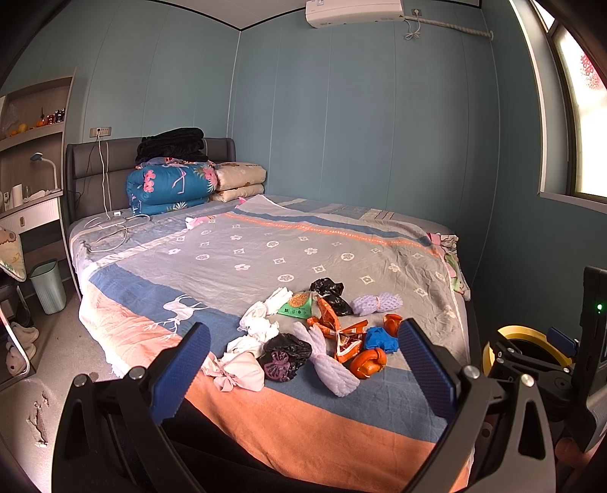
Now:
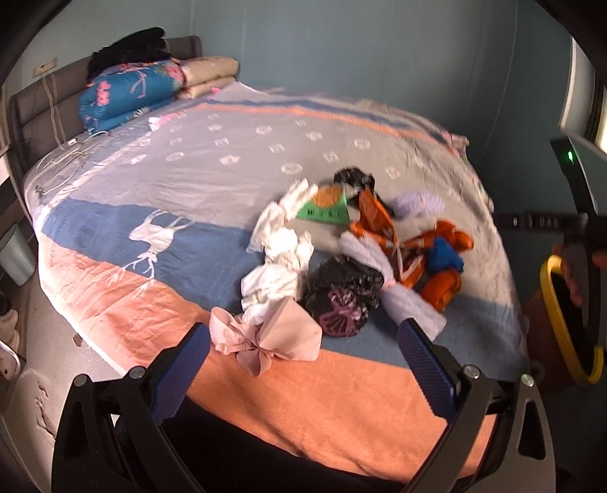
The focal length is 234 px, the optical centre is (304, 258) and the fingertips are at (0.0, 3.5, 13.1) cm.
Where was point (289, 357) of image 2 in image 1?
[242, 385]
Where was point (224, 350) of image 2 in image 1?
[206, 372]
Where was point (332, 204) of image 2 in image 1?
[301, 305]
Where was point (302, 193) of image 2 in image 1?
[282, 296]
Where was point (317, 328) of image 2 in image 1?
[260, 371]
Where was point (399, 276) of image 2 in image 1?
[336, 352]
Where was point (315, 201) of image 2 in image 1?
[290, 302]
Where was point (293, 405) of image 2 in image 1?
[236, 410]
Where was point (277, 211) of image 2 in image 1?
[260, 307]
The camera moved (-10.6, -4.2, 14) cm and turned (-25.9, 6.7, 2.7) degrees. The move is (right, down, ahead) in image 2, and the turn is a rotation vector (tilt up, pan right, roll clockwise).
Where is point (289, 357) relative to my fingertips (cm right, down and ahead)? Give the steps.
Match in image 1: (242, 385)
Lens distortion: too large to triangulate
Estimated depth ≈ 18.7 cm
Right of the camera ≈ -1.2 cm
Down from the camera ≈ 8.4 cm
Offset = (right, down, depth) − fingertips = (-1.2, 8.4, 18.7) − (0.0, 3.5, 13.1) = (-1.2, 4.9, 5.6) cm
Between the fingers? no
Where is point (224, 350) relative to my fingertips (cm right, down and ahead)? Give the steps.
Match in image 1: (206, 372)
Lens distortion: too large to triangulate
Estimated depth ≈ 17.9 cm
Right of the camera ≈ -6.7 cm
Down from the camera ≈ 7.8 cm
Offset = (right, down, depth) − fingertips = (-6.7, 7.8, 17.9) − (0.0, 3.5, 13.1) = (-6.7, 4.3, 4.8) cm
Between the fingers? no
